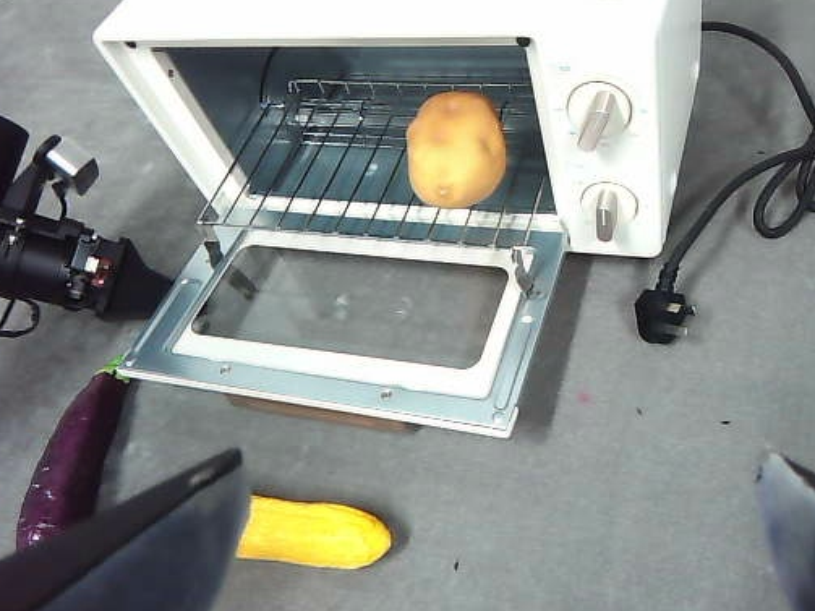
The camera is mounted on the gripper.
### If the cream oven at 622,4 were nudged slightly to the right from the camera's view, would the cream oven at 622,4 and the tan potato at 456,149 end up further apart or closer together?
further apart

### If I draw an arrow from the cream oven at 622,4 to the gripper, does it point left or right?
left

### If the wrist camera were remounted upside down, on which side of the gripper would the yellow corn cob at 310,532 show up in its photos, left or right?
right

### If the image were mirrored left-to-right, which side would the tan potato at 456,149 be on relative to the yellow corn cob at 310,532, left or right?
left

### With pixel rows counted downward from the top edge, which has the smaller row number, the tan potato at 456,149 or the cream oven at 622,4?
the cream oven

